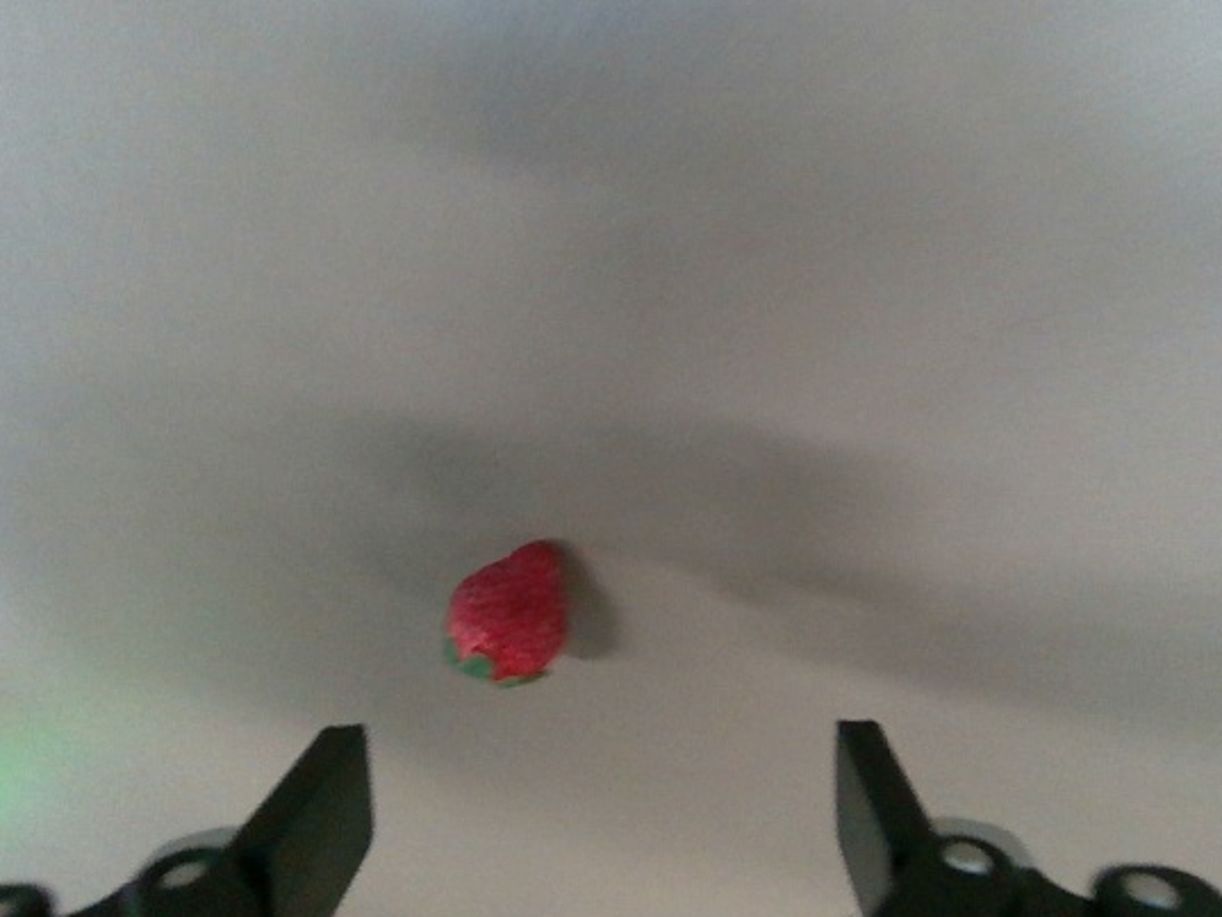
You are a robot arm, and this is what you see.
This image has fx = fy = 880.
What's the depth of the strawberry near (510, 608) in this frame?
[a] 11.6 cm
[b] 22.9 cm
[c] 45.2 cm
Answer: [b]
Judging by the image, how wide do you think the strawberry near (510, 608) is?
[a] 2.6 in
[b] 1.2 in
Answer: [b]
